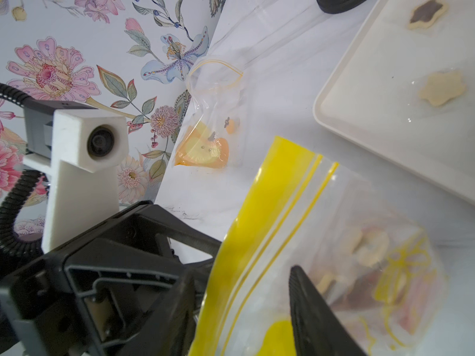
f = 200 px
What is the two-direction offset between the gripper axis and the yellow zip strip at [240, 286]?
0.0 cm to the right / 0.1 cm down.
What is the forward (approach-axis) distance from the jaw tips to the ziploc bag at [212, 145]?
30.8 cm.
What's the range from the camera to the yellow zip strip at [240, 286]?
9.6 cm.
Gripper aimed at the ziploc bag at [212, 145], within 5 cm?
No.
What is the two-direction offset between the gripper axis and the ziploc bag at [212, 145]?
5.4 cm to the left / 4.5 cm down.
